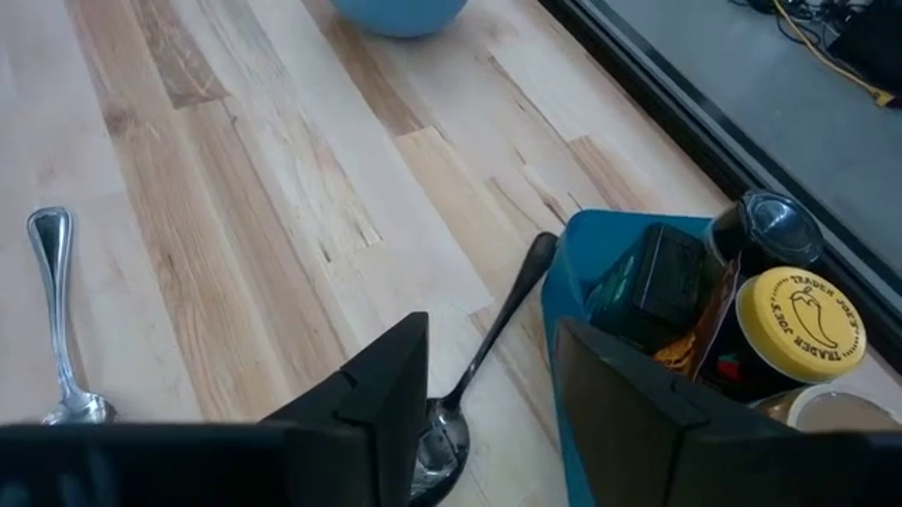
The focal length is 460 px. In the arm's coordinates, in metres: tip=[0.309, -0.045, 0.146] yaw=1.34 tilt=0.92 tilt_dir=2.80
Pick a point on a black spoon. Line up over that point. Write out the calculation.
Black spoon: at (443, 451)
Spot straight below the gripper: (431, 440)
Error right in the picture ≈ 0.006 m
Error up in the picture ≈ -0.005 m
Picture right, in the arm's axes = (cos(yaw), sin(yaw)) = (cos(1.34), sin(1.34)) = (0.229, 0.973)
Picture up, in the arm's axes = (-sin(yaw), cos(yaw)) = (-0.973, 0.229)
Move = error right × picture right + error up × picture up = 0.006 × (0.229, 0.973) + (-0.005) × (-0.973, 0.229) = (0.006, 0.005) m
New position = tip + move = (0.309, -0.045) + (0.006, 0.005) = (0.315, -0.040) m
Length of the move = √(0.006² + 0.005²) = 0.008 m
Lined up before the move (within 0.02 m)? 0.008 < 0.02, so yes
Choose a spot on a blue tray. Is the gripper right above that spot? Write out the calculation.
Blue tray: at (599, 234)
Spot straight below the gripper: (431, 440)
Error right in the picture ≈ 0.091 m
Error up in the picture ≈ 0.110 m
Picture right, in the arm's axes = (cos(yaw), sin(yaw)) = (cos(1.34), sin(1.34)) = (0.229, 0.973)
Picture up, in the arm's axes = (-sin(yaw), cos(yaw)) = (-0.973, 0.229)
Move = error right × picture right + error up × picture up = 0.091 × (0.229, 0.973) + 0.110 × (-0.973, 0.229) = (-0.086, 0.114) m
New position = tip + move = (0.309, -0.045) + (-0.086, 0.114) = (0.223, 0.069) m
Length of the move = √((-0.086)² + 0.114²) = 0.143 m
Lined up (within 0.02 m)? 0.143 ≥ 0.02, so no
